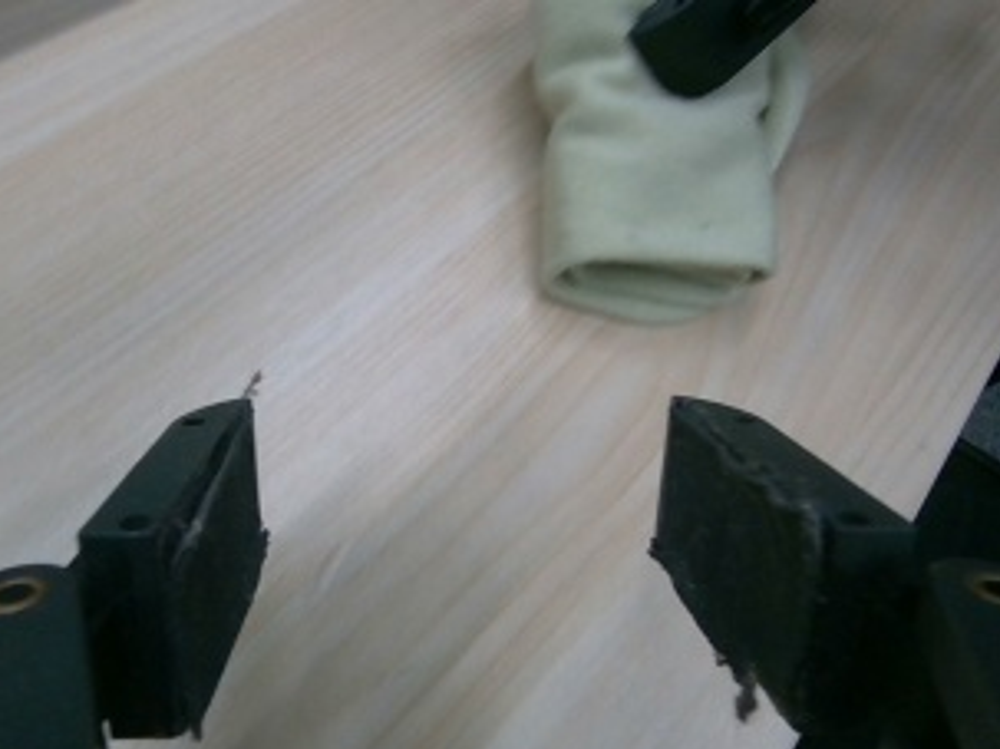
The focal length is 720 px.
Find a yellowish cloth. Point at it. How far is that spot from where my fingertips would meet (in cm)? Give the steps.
Where the fingertips would meet: pixel (467, 444), depth ≈ 11.4 cm
Yellowish cloth: pixel (661, 163), depth ≈ 16.1 cm
Forward = object depth − fingertip depth = 16.1 − 11.4 = 4.7 cm
Right of the fingertips ≈ 4.8 cm
Down from the fingertips ≈ -6.0 cm
Straight-line distance = √(forward² + right² + down²) = √(4.7² + 4.8² + (-6.0)²) = 9.0 cm
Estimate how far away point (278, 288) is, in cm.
15.0
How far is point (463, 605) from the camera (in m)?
0.127
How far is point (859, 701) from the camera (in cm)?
6.8
